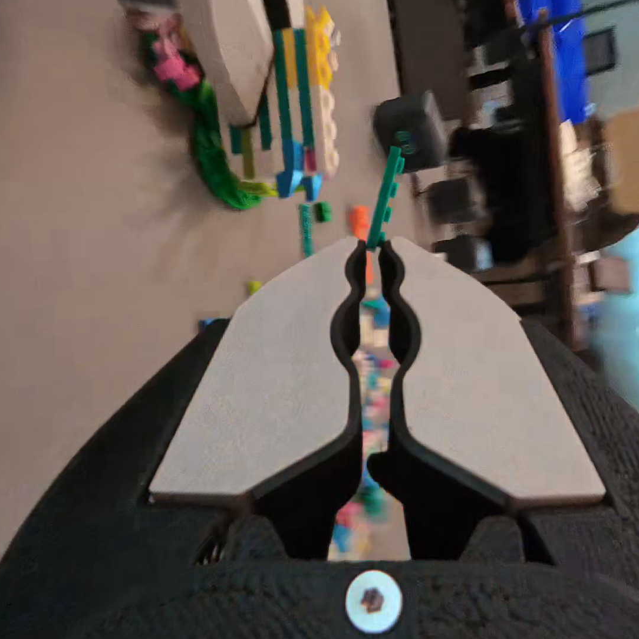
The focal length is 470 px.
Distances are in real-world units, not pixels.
The distance from the point at (206, 371) to the point at (75, 514) is 3 cm.
Comparing the point at (206, 371) and the point at (619, 311), the smaller distance from the camera belongs to the point at (206, 371).
The distance between the lens and the point at (75, 514) is 7 cm.
In this photo, of the point at (448, 555) and the point at (196, 460), the more distant one is the point at (448, 555).
The range from the camera to the point at (632, 102) is 308 cm.
The point at (48, 348) has a depth from the camera of 20 cm.
The distance from the point at (632, 102) to the point at (448, 555) is 392 cm.
